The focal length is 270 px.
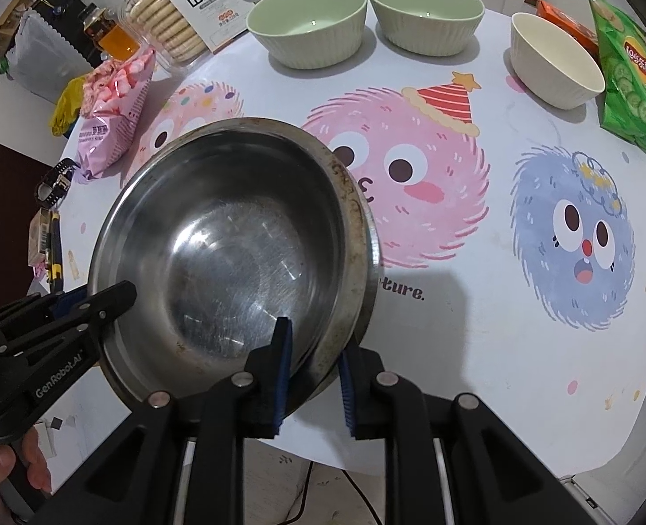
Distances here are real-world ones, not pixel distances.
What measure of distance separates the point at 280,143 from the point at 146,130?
0.812ft

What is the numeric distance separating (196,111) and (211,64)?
0.269 feet

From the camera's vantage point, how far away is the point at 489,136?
0.593 feet

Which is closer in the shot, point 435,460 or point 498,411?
point 435,460

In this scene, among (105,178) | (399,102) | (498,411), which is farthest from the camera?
(105,178)

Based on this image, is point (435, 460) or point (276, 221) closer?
point (435, 460)

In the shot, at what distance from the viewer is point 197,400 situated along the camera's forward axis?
69 millimetres

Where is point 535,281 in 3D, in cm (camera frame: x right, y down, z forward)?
(16.3, 1.5, 16.1)

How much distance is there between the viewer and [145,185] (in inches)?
6.15

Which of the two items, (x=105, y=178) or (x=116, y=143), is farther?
(x=105, y=178)

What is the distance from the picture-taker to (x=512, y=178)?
173mm

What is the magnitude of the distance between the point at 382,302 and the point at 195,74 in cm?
34.0

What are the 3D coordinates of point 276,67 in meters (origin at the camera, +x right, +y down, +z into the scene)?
(-0.047, -0.205, 0.230)

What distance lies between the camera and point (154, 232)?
17.2cm

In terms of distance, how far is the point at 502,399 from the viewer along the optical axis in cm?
15.5

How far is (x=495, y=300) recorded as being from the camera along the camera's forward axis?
16.7 cm

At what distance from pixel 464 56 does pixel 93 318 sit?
1.259ft

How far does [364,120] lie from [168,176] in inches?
6.28

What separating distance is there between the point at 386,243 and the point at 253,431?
152 millimetres

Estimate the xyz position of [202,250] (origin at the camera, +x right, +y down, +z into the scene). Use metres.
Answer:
(-0.085, -0.009, 0.179)

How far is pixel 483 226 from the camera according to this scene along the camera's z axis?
17.5cm

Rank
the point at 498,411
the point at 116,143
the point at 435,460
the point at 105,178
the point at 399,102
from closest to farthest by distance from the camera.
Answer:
1. the point at 435,460
2. the point at 498,411
3. the point at 399,102
4. the point at 116,143
5. the point at 105,178

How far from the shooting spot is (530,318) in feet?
0.52
